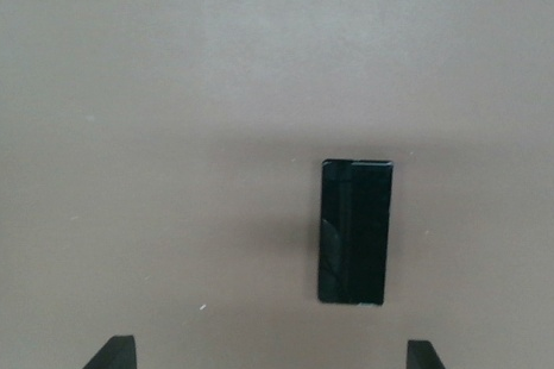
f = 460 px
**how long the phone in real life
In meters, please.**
0.153 metres

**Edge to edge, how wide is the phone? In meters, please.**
0.070 metres

